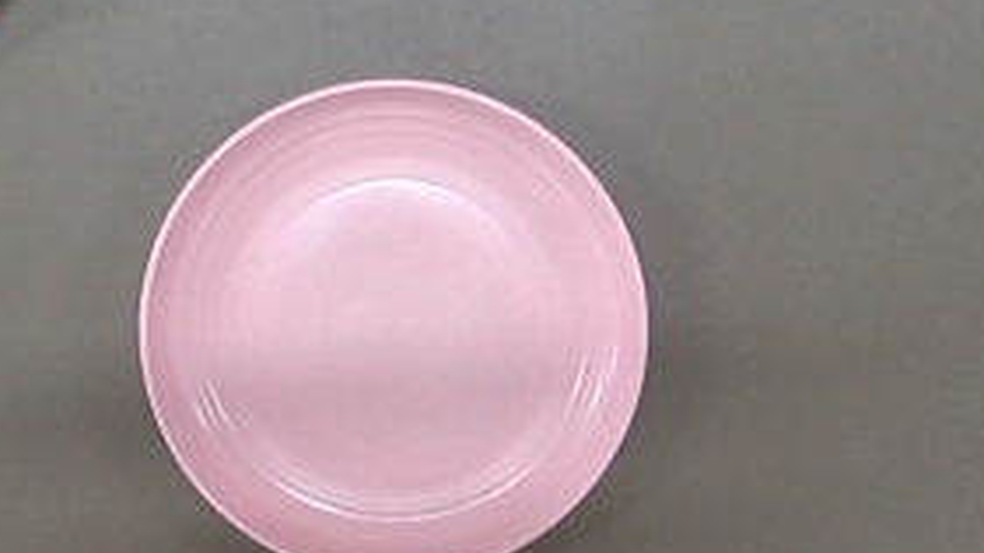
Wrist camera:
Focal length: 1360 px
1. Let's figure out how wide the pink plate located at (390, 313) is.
approx. 19.6 centimetres
